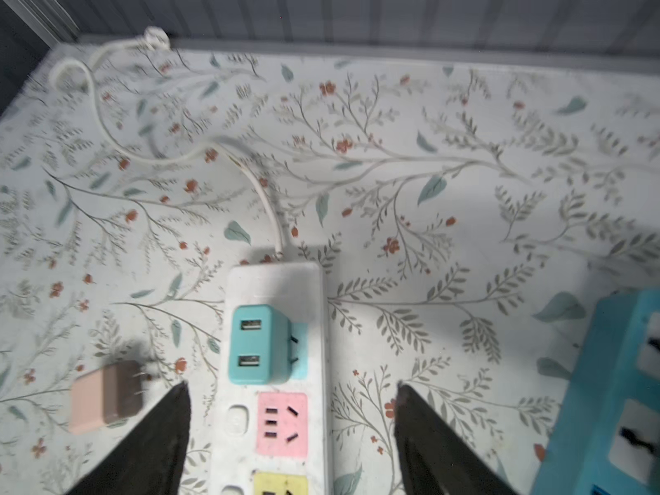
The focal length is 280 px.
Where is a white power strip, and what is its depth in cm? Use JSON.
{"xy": [286, 286], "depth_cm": 20.9}
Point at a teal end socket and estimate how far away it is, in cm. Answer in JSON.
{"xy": [261, 325], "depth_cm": 15.6}
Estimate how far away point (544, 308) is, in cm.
19.4
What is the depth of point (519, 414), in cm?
17.8
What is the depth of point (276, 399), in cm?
18.4
